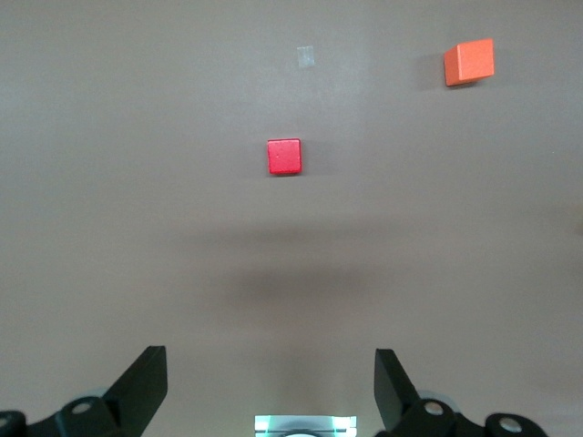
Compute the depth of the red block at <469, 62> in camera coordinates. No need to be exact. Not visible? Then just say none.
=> ~49 centimetres
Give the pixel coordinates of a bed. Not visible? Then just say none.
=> none
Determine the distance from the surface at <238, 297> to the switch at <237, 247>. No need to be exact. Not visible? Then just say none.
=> none
